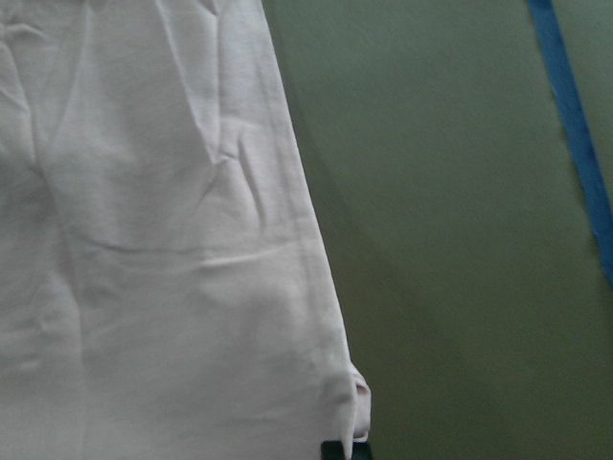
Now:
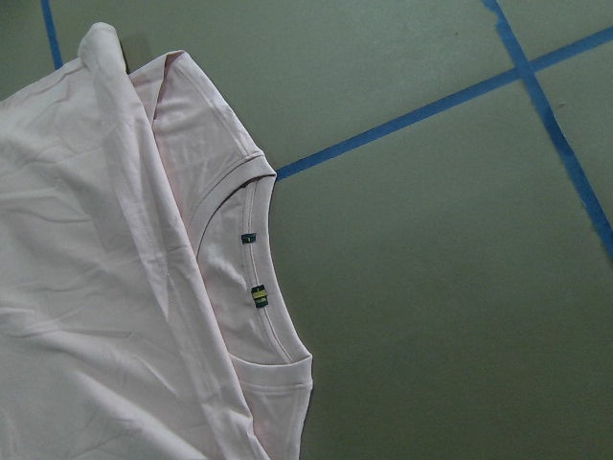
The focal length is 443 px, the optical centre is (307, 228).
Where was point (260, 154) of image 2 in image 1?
out of view
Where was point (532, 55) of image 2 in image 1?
out of view
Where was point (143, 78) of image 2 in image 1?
out of view
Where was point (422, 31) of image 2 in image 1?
out of view
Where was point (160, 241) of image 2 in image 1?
out of view
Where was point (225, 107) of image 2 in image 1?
out of view
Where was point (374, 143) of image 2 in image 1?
out of view
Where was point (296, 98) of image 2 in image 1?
out of view
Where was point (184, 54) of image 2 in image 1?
out of view
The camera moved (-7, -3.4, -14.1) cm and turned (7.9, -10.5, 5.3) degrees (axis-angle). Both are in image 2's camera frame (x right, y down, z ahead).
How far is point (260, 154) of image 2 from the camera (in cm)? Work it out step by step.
In image 1: out of view, so can't triangulate
Estimated depth ≈ 38.1 cm
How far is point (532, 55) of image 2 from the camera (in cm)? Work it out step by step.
In image 1: out of view, so can't triangulate
Estimated depth ≈ 34.3 cm
